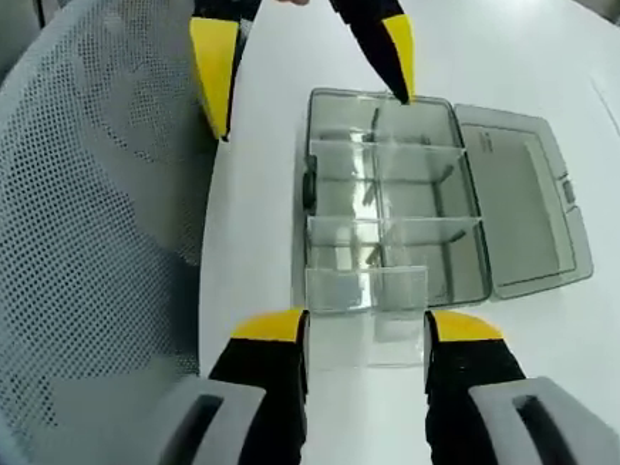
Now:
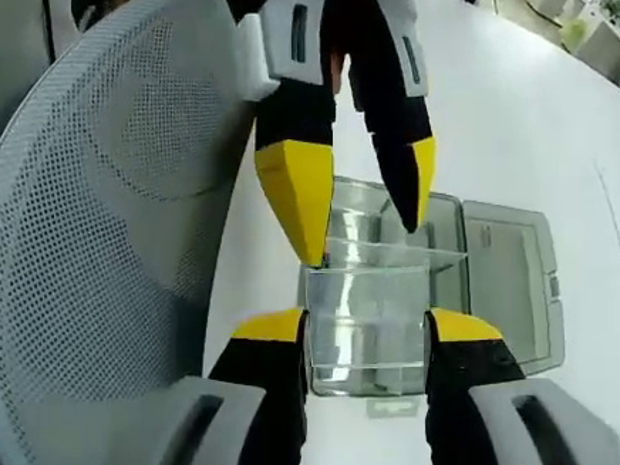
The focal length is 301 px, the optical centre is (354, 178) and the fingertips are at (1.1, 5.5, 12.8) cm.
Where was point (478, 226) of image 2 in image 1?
[476, 132]
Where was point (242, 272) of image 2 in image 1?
[232, 219]
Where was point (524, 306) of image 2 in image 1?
[539, 215]
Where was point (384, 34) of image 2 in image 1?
out of view
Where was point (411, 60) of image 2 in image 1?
out of view
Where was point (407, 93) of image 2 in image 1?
out of view
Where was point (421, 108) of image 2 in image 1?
out of view
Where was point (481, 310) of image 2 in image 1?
[493, 220]
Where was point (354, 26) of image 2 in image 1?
out of view
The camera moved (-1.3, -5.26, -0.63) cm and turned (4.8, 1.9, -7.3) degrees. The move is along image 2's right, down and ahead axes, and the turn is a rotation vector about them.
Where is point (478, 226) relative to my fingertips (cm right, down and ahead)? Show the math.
Match in image 1: (476, 132)
Lens distortion: too large to triangulate
Depth ~ 26.3 cm
Right of the camera ~ 11.6 cm
Down from the camera ~ 4.6 cm
Offset = (right, down, depth) - fingertips = (11.6, 4.6, 26.3) - (1.1, 5.5, 12.8) = (10.5, -0.9, 13.5) cm
Is that point where the fingertips would close? no
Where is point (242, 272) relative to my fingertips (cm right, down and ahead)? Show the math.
Match in image 1: (232, 219)
Lens distortion: too large to triangulate
Depth ~ 22.3 cm
Right of the camera ~ -9.1 cm
Down from the camera ~ 7.6 cm
Offset = (right, down, depth) - fingertips = (-9.1, 7.6, 22.3) - (1.1, 5.5, 12.8) = (-10.2, 2.1, 9.5) cm
Is that point where the fingertips would close? no
